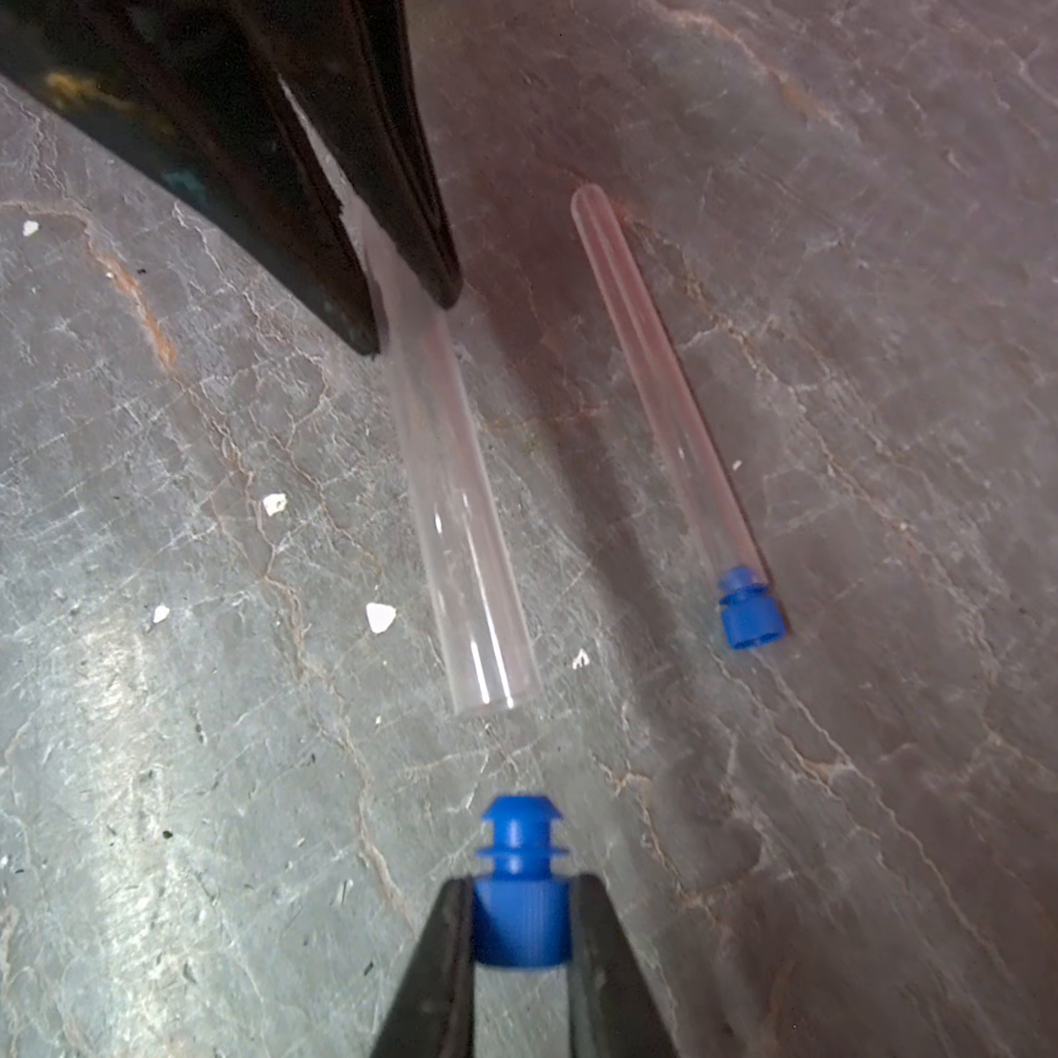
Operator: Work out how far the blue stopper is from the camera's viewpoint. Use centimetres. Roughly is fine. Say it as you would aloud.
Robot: Nine centimetres
